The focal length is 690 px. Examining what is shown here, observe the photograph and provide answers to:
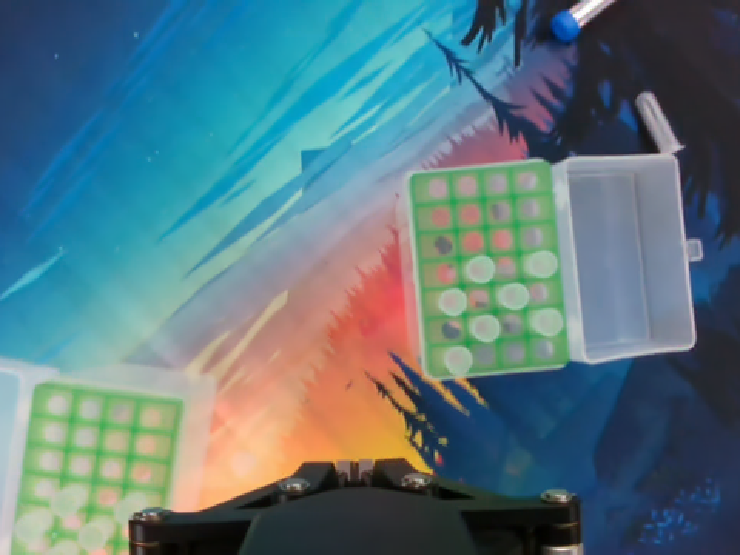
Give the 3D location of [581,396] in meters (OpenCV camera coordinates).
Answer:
(0.168, 0.095, 0.554)

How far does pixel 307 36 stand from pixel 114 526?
0.38 m

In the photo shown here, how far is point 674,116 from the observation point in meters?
0.56

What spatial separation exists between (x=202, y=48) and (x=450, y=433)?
0.36m

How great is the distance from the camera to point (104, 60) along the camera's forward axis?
0.54 m

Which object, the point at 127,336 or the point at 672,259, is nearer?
the point at 672,259

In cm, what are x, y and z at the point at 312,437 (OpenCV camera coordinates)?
(-4.5, 12.5, 54.4)

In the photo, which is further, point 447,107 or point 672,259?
point 447,107

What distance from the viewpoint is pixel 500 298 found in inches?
15.91

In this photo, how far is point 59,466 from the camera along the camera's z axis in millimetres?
402

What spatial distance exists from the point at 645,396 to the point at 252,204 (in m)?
0.35

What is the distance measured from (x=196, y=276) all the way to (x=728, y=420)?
43.6 centimetres

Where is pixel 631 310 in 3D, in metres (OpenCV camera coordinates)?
(0.188, 0.024, 0.504)

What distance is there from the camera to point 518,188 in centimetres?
41.4

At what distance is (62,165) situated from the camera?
0.54m

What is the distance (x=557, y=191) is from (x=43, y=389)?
0.32 m

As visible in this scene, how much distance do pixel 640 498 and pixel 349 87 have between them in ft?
1.31

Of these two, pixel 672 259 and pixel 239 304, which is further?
pixel 239 304

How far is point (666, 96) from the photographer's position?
559 mm

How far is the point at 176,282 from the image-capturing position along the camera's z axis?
54.0 centimetres

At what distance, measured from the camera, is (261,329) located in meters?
0.54
